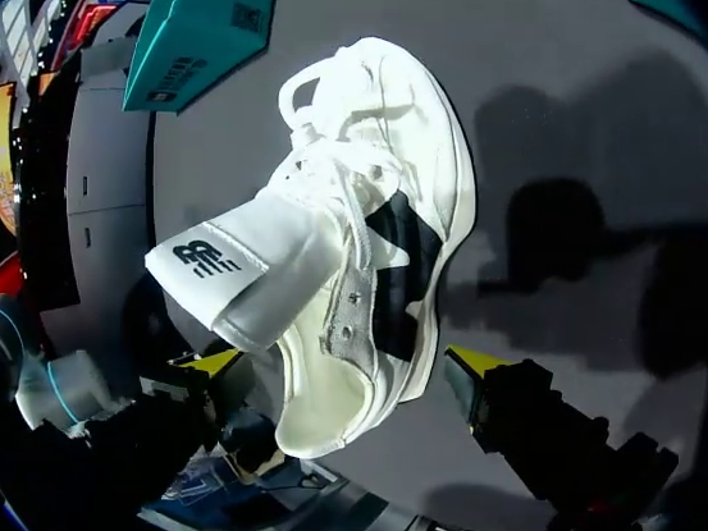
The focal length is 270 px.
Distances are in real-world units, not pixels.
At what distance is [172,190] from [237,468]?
1.81 m

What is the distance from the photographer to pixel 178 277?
0.243 feet

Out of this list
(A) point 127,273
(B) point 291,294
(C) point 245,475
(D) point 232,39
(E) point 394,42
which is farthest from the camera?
(A) point 127,273

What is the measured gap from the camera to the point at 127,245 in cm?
174.4

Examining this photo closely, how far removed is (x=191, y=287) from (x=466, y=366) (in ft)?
0.32

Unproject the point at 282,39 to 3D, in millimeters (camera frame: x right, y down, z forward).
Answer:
(-84, -271, 233)

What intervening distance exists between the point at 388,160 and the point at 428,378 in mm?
178

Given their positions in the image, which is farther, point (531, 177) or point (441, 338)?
point (441, 338)

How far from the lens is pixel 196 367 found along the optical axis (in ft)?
0.26

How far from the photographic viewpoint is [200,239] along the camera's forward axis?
0.08 m

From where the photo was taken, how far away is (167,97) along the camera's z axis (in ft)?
1.14

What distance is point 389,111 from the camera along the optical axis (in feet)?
0.43

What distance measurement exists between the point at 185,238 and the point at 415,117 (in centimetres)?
12.9

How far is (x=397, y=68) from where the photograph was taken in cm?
12.3

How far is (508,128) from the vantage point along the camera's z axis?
141 mm

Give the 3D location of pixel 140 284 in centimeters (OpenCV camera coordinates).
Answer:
(-192.9, 19.6, 189.9)

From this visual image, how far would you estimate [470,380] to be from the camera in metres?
0.08

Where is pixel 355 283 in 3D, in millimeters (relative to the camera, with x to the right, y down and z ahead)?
(1, 8, 116)

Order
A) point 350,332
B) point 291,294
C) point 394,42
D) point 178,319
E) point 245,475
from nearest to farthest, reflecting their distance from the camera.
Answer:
point 291,294
point 350,332
point 394,42
point 178,319
point 245,475

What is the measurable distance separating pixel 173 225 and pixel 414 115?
0.63m

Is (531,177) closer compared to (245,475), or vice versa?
(531,177)

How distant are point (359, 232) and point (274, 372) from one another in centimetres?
34.2
